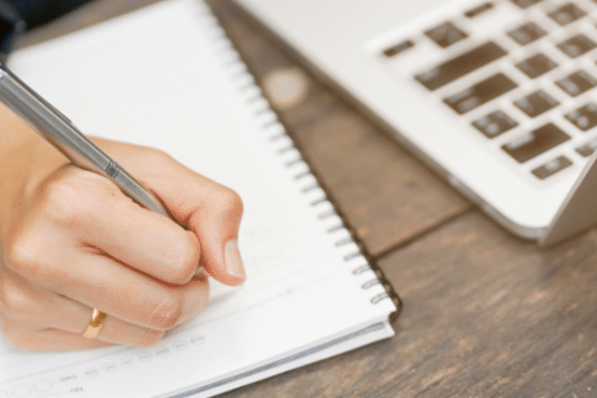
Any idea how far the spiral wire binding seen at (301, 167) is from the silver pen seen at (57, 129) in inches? I get 5.3in.
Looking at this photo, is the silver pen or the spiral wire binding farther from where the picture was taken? The spiral wire binding is further.
